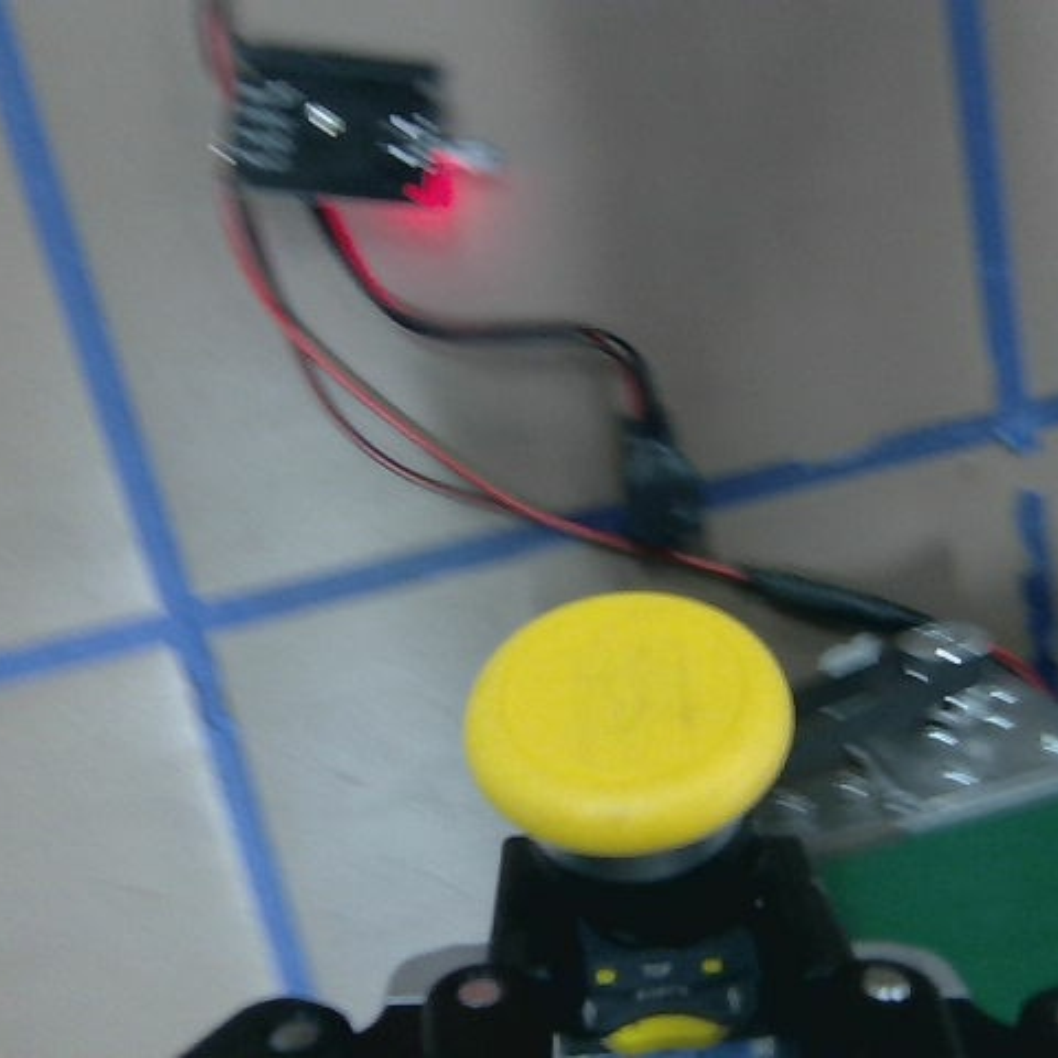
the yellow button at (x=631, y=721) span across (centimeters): 4.3
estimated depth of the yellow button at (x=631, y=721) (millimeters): 132
